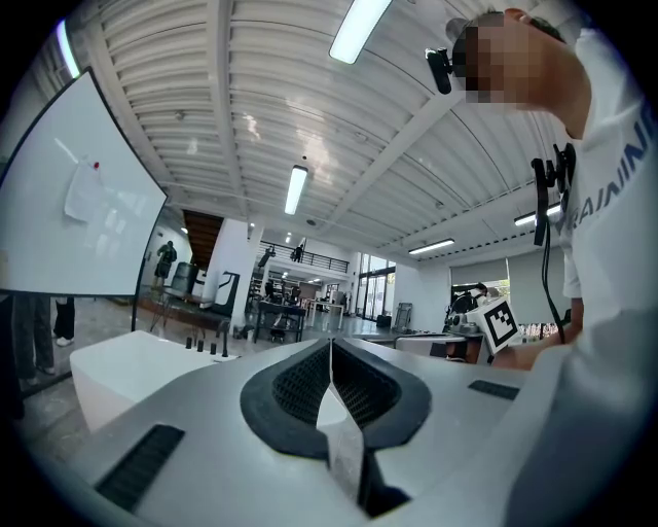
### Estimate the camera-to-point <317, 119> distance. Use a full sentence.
The depth of point <317, 119> is 4.3 ft.

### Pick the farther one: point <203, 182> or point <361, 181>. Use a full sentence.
Of point <203, 182> and point <361, 181>, the one farther from the camera is point <203, 182>.

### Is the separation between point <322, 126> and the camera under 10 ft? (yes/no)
Yes

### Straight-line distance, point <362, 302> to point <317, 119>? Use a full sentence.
The actual distance between point <362, 302> and point <317, 119> is close to 17.0 ft.

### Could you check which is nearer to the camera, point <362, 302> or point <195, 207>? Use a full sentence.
Comparing point <362, 302> and point <195, 207>, the smaller distance from the camera belongs to point <195, 207>.

